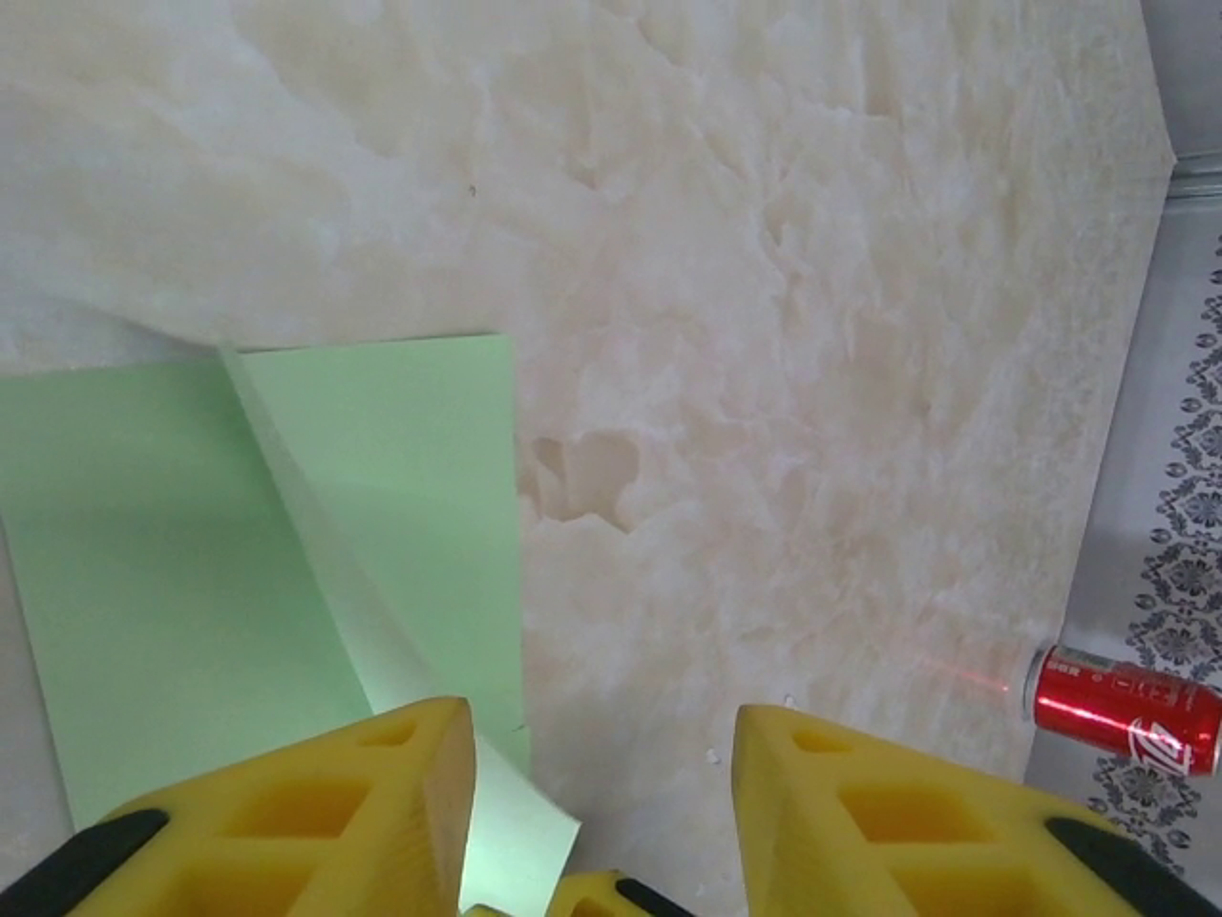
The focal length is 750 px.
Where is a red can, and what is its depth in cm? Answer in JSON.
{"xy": [1121, 707], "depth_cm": 52.1}
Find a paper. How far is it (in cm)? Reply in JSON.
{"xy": [201, 644], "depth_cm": 14.0}
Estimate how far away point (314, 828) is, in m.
0.074
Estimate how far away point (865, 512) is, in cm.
32.8
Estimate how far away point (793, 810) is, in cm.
6.8
